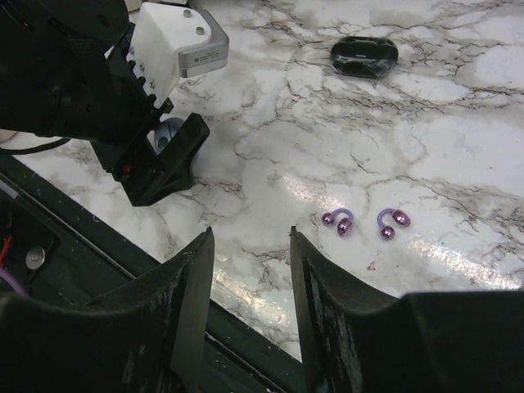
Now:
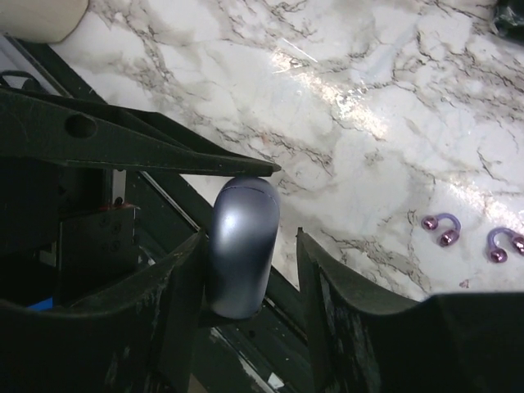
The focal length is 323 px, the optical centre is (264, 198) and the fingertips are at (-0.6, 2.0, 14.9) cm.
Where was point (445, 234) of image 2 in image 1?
[340, 223]
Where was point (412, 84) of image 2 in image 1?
[291, 117]
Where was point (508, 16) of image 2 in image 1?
[338, 59]
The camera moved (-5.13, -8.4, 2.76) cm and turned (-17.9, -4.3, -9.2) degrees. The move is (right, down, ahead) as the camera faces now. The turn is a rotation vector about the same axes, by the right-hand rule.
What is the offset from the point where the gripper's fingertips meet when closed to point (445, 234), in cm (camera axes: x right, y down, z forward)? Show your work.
Match in image 1: (340, 223)
Lens distortion: small
Corrected for the turn = (340, 223) rotated by (17.9, 4.3, 9.2) degrees = (371, 135)
Disparity in y = 135 - 234 = -99 px
Pixels from centre = 135 - 198 = -63 px
Depth = (focal length · move down - pixels from centre · move ahead) / disparity = (323 · (-8.4) - (-63) · 2.76) / (-99) = (-2713.2 - (-173.88)) / (-99) = -2539.32 / (-99) = 25.6 cm
Right of the camera ≈ 14.5 cm
Down from the camera ≈ 2.9 cm
From the fingertips = (right, down, depth) - fingertips = (14.5, 2.9, 25.6) - (-0.6, 2.0, 14.9) = (15.1, 0.9, 10.7) cm
Is that point where the fingertips would close? no
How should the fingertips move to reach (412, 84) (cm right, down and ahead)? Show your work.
Match in image 1: (291, 117)
Lens distortion: small
Corrected for the turn = (291, 117) rotated by (17.9, 4.3, 9.2) degrees = (345, 4)
Disparity in y = 4 - 84 = -80 px
Pixels from centre = 4 - 198 = -194 px
Depth = (focal length · move down - pixels from centre · move ahead) / disparity = (323 · (-8.4) - (-194) · 2.76) / (-80) = (-2713.2 - (-535.44)) / (-80) = -2177.76 / (-80) = 27.2 cm
Right of the camera ≈ 12.6 cm
Down from the camera ≈ -9.7 cm
From the fingertips = (right, down, depth) - fingertips = (12.6, -9.7, 27.2) - (-0.6, 2.0, 14.9) = (13.2, -11.7, 12.3) cm
Is that point where the fingertips would close? no
